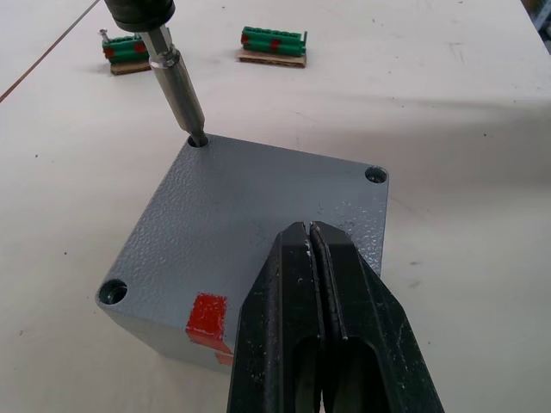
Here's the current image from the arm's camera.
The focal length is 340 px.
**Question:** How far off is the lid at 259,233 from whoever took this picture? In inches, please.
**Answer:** 4

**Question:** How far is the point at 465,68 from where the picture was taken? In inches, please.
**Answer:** 10

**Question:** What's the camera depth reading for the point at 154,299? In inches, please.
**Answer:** 4

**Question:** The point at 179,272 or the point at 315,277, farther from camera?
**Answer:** point at 179,272

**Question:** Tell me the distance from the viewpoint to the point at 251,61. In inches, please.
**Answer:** 10

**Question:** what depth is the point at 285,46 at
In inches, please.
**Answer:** 10

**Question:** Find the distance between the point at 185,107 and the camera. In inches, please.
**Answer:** 4

